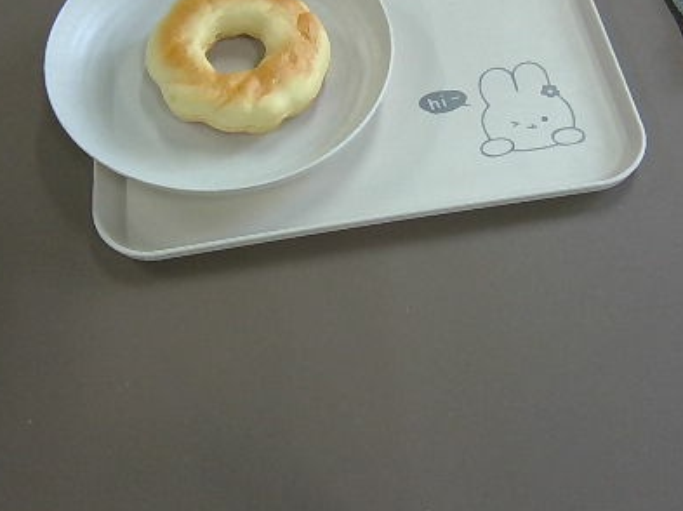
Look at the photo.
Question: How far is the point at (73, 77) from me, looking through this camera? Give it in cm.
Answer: 46.9 centimetres.

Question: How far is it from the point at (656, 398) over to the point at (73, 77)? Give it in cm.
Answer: 36.0 centimetres.

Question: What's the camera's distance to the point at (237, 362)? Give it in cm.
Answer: 41.3 centimetres.

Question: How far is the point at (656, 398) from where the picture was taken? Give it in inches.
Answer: 15.3 inches.

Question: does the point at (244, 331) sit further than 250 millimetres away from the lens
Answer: Yes.

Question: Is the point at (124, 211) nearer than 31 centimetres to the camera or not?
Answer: No.

